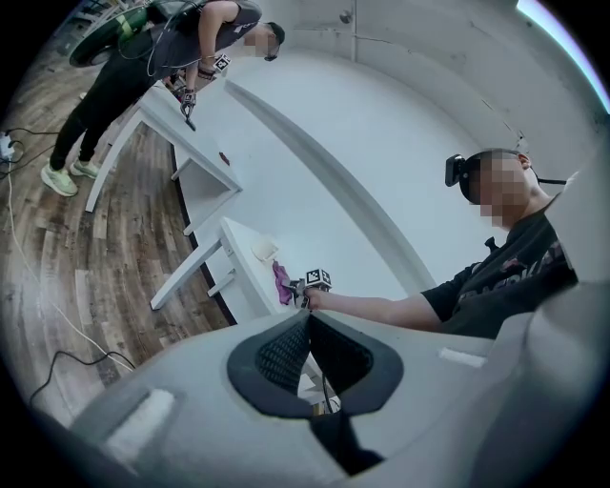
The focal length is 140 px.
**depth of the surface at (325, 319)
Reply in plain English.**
The surface at (325, 319) lies at roughly 9.0 centimetres from the camera.

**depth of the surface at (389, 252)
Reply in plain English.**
The surface at (389, 252) lies at roughly 94.2 centimetres from the camera.

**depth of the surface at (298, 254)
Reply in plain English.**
The surface at (298, 254) lies at roughly 103.5 centimetres from the camera.

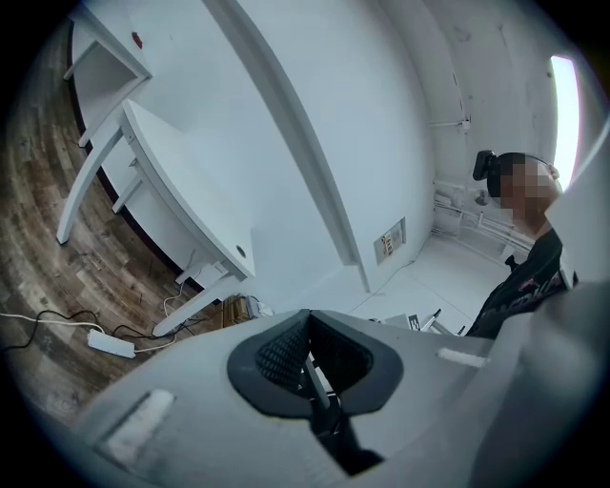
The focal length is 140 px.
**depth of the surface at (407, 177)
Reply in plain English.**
The surface at (407, 177) lies at roughly 127.9 centimetres from the camera.

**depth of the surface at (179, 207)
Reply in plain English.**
The surface at (179, 207) lies at roughly 35.4 centimetres from the camera.

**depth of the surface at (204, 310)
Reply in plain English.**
The surface at (204, 310) lies at roughly 100.8 centimetres from the camera.

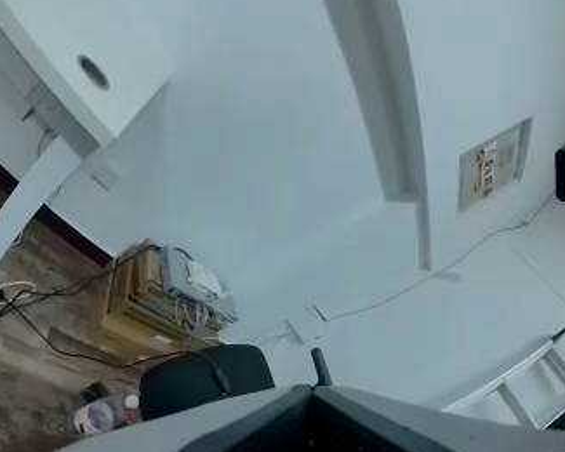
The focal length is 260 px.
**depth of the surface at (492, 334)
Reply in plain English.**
The surface at (492, 334) lies at roughly 120.7 centimetres from the camera.

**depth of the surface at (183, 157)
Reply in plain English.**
The surface at (183, 157) lies at roughly 92.3 centimetres from the camera.

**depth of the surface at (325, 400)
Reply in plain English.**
The surface at (325, 400) lies at roughly 8.4 centimetres from the camera.

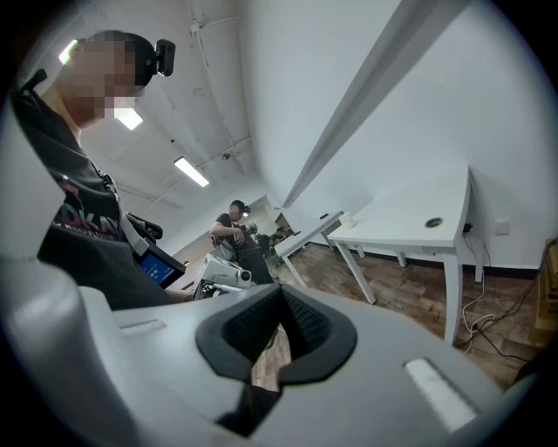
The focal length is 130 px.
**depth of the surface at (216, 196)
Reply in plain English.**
The surface at (216, 196) lies at roughly 402.7 centimetres from the camera.

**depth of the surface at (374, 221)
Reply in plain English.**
The surface at (374, 221) lies at roughly 63.6 centimetres from the camera.

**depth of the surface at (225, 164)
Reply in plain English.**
The surface at (225, 164) lies at roughly 329.4 centimetres from the camera.

